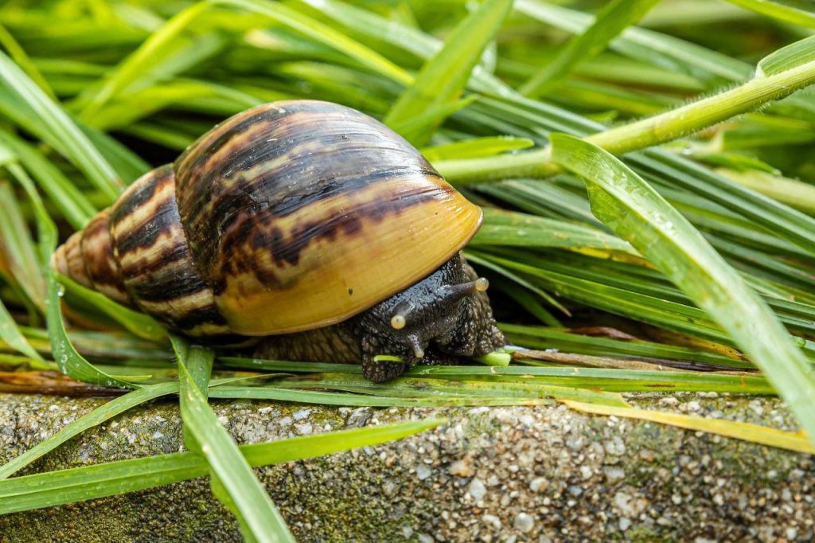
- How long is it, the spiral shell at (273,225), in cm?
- 8.0 cm end to end.
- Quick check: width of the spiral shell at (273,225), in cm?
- Somewhere near 4.3 cm.
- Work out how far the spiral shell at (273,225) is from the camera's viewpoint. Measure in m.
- 0.202 m from the camera.
